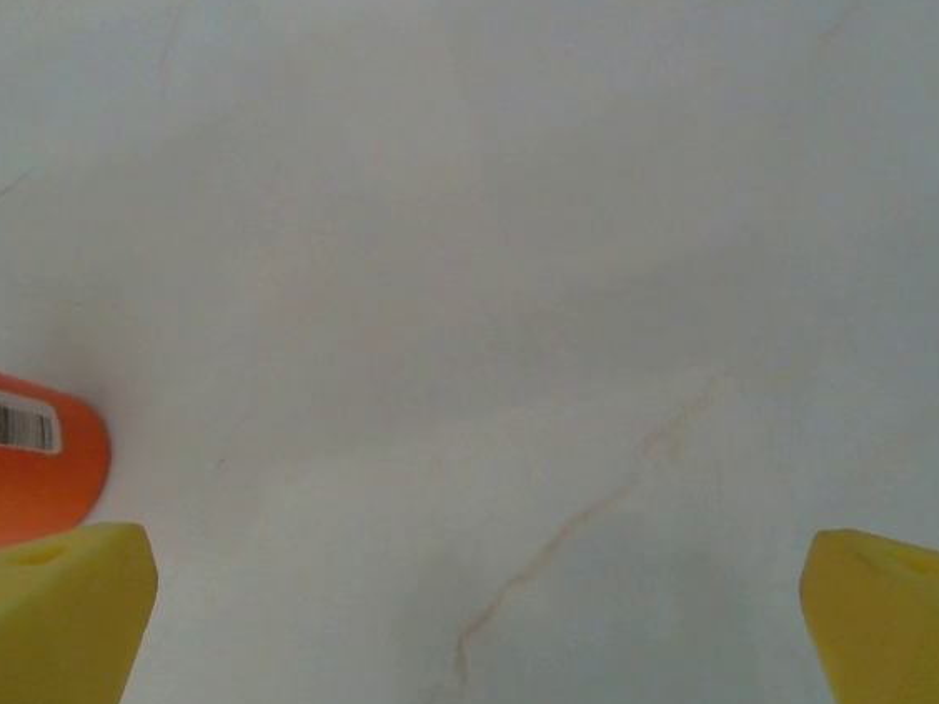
What's the distance from the claw tips to the bottle at (5, 460)?
=> Approximately 14.9 cm.
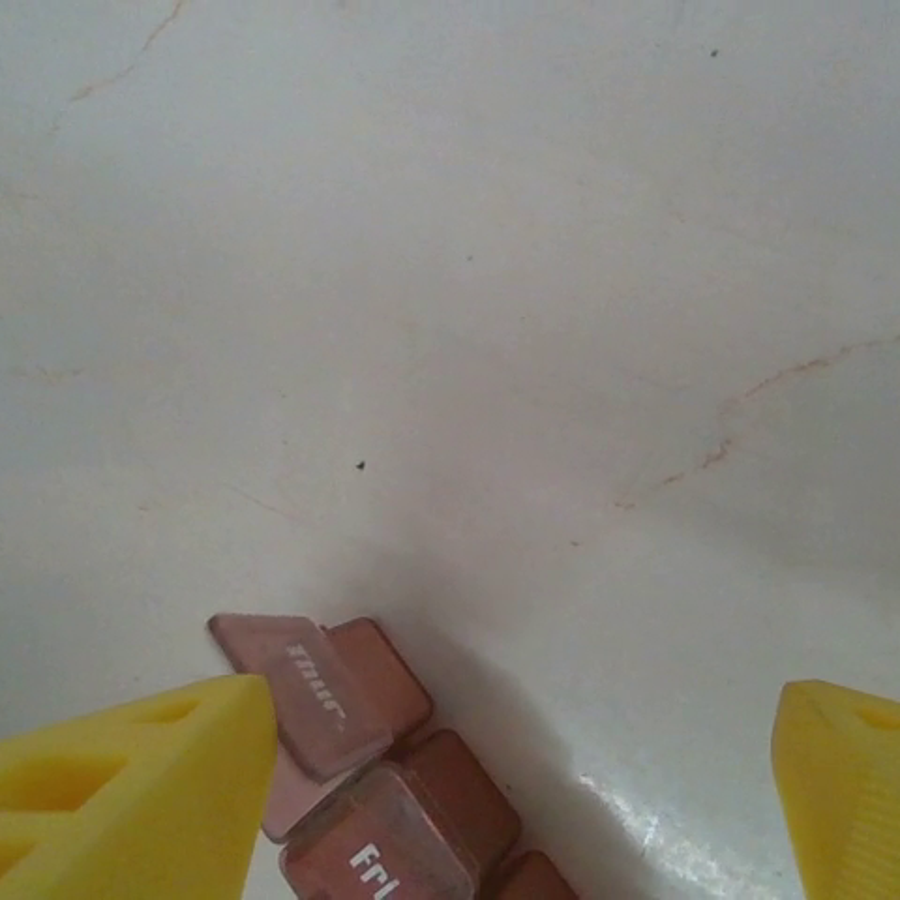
What's the distance from the claw tips to the containers at (396, 825)?
=> Approximately 5.3 cm.
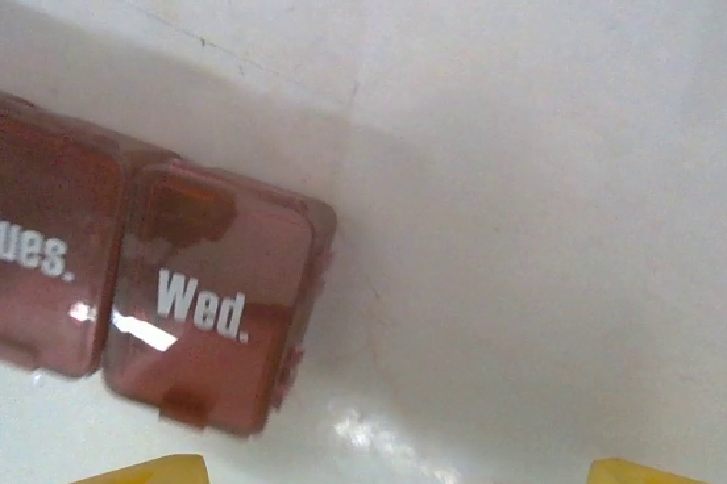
What's the distance from the claw tips to the containers at (210, 312)?
=> Approximately 4.5 cm.
